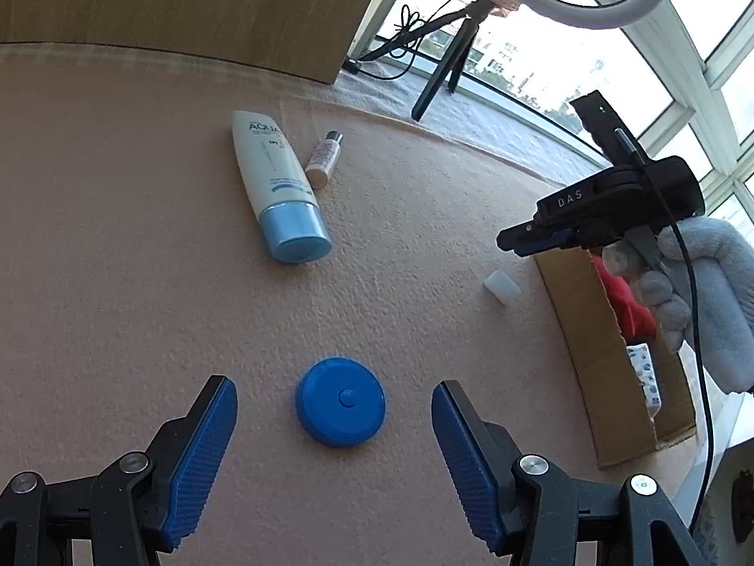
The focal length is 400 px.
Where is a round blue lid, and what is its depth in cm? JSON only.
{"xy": [340, 409], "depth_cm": 20.4}
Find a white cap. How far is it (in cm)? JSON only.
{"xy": [501, 283], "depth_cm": 34.9}
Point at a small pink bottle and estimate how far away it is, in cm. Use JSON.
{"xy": [322, 159], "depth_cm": 30.8}
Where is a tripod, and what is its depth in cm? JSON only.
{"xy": [464, 41], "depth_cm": 43.6}
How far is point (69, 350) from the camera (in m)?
0.170
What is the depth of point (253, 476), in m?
0.178
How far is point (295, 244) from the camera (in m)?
0.243
